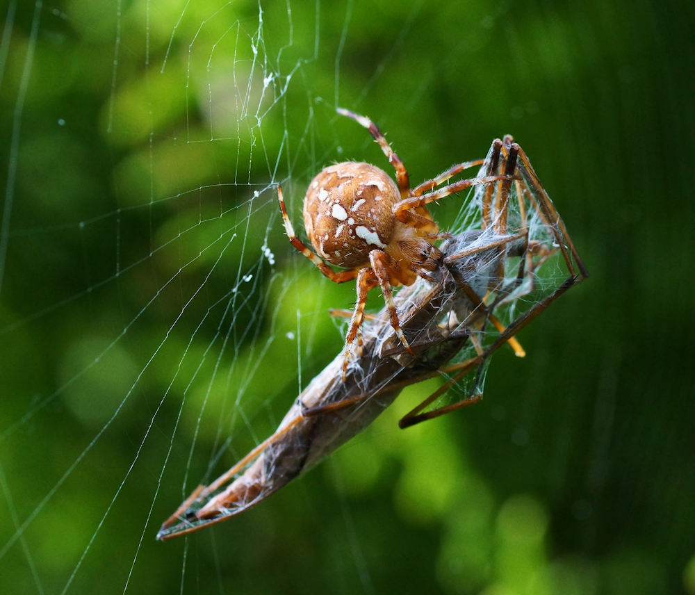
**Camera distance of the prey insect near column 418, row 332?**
Approximately 5.2 cm.

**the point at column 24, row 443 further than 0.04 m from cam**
yes

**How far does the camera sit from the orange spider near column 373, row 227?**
It's roughly 6.2 cm from the lens.

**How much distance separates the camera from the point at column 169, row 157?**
Roughly 7.6 cm from the viewpoint.

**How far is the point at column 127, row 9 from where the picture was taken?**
Close to 7.5 cm.

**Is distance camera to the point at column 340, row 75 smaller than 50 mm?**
no

